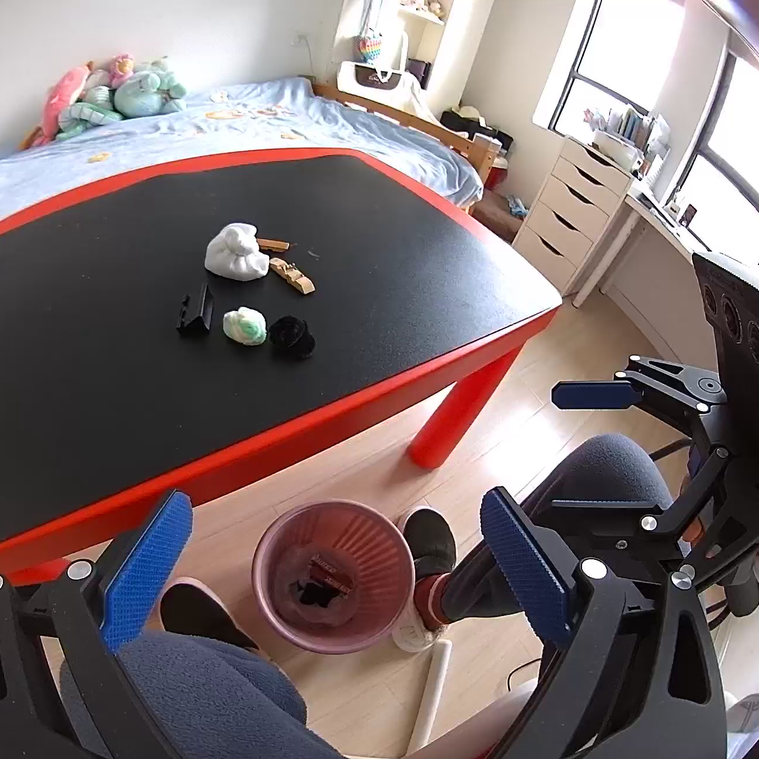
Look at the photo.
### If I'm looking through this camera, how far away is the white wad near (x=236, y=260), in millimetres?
277 mm

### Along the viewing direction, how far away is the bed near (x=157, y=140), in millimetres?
697 mm

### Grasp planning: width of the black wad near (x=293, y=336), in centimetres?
2.7 cm

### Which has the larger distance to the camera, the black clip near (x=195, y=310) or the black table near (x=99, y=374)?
the black clip

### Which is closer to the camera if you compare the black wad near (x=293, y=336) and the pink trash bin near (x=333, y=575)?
the black wad

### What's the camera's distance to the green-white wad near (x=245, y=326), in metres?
0.243 m

